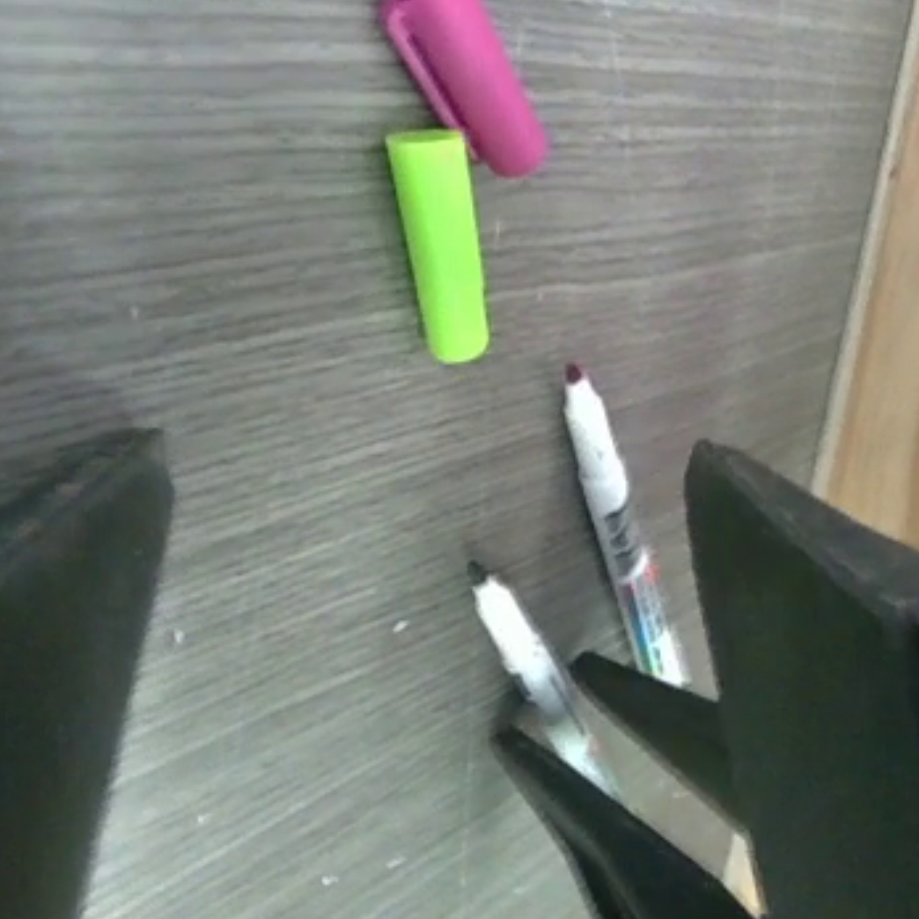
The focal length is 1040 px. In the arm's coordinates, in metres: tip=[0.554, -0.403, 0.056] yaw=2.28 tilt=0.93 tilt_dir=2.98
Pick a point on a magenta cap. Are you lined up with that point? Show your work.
Magenta cap: at (434, 17)
Going straight down, the gripper lands at: (297, 398)
Gap right in the image: about 0.017 m
Gap up in the image: about 0.060 m
Image right, in the arm's axes = (cos(yaw), sin(yaw)) = (cos(2.28), sin(2.28)) = (-0.651, 0.759)
Image up, in the arm's axes = (-sin(yaw), cos(yaw)) = (-0.759, -0.651)
Move = gap right * image right + gap up * image up = 0.017 * (-0.651, 0.759) + 0.060 * (-0.759, -0.651) = (-0.057, -0.026) m
Goal = tip + move = (0.554, -0.403) + (-0.057, -0.026) = (0.497, -0.429) m
Distance to move = sqrt((-0.057)^2 + (-0.026)^2) = 0.063 m
Lined up (within 0.02 m)? 0.063 >= 0.02, so no
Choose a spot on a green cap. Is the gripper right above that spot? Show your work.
Green cap: at (429, 159)
Going straight down, the gripper lands at: (297, 398)
Gap right in the image: about 0.018 m
Gap up in the image: about 0.039 m
Image right, in the arm's axes = (cos(yaw), sin(yaw)) = (cos(2.28), sin(2.28)) = (-0.651, 0.759)
Image up, in the arm's axes = (-sin(yaw), cos(yaw)) = (-0.759, -0.651)
Move = gap right * image right + gap up * image up = 0.018 * (-0.651, 0.759) + 0.039 * (-0.759, -0.651) = (-0.041, -0.012) m
Goal = tip + move = (0.554, -0.403) + (-0.041, -0.012) = (0.513, -0.415) m
Distance to move = sqrt((-0.041)^2 + (-0.012)^2) = 0.043 m
Lined up (within 0.02 m)? 0.043 >= 0.02, so no
